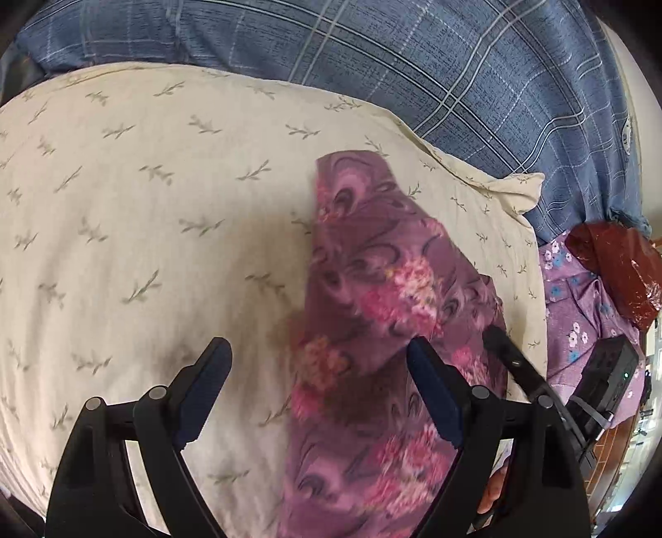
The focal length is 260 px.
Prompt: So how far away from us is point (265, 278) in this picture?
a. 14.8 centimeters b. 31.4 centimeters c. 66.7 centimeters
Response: a. 14.8 centimeters

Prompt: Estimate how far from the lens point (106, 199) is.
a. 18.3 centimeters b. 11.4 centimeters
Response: b. 11.4 centimeters

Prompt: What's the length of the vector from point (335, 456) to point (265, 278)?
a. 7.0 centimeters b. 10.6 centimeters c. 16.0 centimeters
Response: b. 10.6 centimeters

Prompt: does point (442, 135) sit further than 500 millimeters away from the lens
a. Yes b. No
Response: b. No

